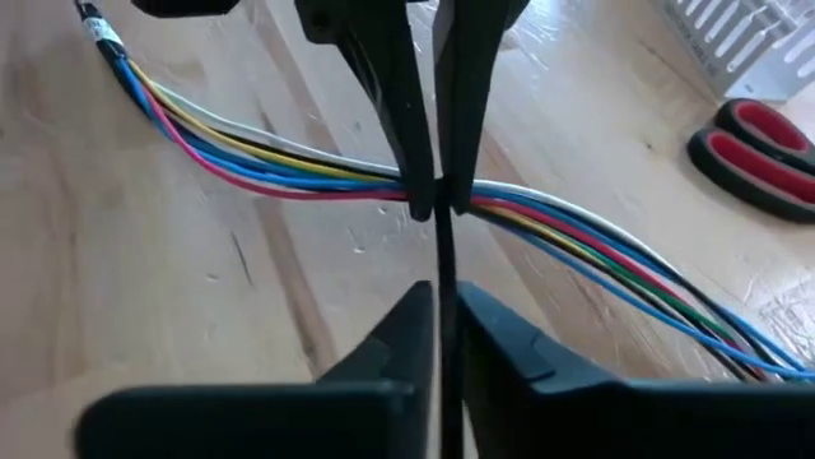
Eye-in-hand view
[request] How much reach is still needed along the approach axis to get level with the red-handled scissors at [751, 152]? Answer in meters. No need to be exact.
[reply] 0.11 m along the approach axis.
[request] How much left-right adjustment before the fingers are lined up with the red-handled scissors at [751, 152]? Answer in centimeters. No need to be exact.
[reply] Close to 16 cm to the right.
